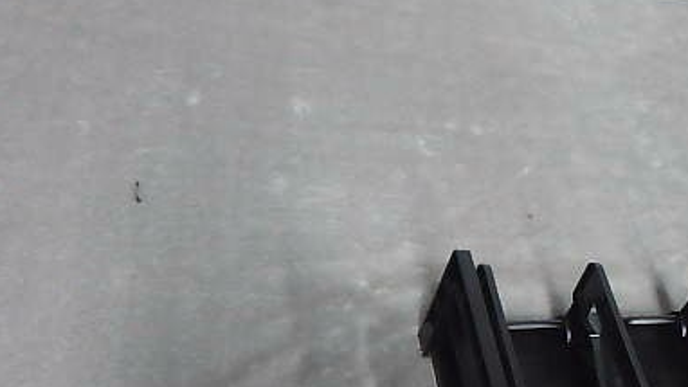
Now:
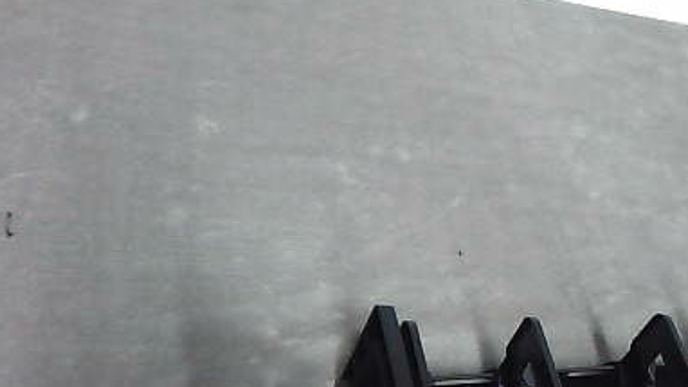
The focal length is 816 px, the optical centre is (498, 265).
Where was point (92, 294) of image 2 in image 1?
[210, 250]
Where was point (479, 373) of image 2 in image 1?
[549, 319]
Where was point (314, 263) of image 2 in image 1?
[398, 225]
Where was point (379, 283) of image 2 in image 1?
[456, 241]
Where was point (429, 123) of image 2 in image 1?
[500, 101]
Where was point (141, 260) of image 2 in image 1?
[249, 221]
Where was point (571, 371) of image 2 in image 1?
[635, 319]
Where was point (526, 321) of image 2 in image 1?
[591, 266]
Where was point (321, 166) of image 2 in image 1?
[402, 140]
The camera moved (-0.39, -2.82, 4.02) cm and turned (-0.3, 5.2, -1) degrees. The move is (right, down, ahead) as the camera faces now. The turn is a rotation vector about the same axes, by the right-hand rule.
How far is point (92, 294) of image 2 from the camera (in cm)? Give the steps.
Match in image 1: (210, 250)
Lens distortion: small
With the camera's turn undone = (210, 250) rotated by (0.3, -5.2, 1) degrees = (124, 239)
Parallax in y = 239 - 294 = -55 px
Pixels from centre = 239 - 265 = -26 px
Depth = (focal length × move down - pixels from centre × move ahead) / parallax = (816 × (-2.82) - (-26) × 4.02) / (-55) = (-2301.12 - (-104.52)) / (-55) = -2196.6 / (-55) = 39.9 cm
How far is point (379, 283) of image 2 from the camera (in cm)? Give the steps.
Match in image 1: (456, 241)
Lens distortion: small
With the camera's turn undone = (456, 241) rotated by (0.3, -5.2, 1) degrees = (382, 235)
Parallax in y = 235 - 283 = -48 px
Pixels from centre = 235 - 265 = -30 px
Depth = (focal length × move down - pixels from centre × move ahead) / parallax = (816 × (-2.82) - (-30) × 4.02) / (-48) = (-2301.12 - (-120.6)) / (-48) = -2180.52 / (-48) = 45.4 cm
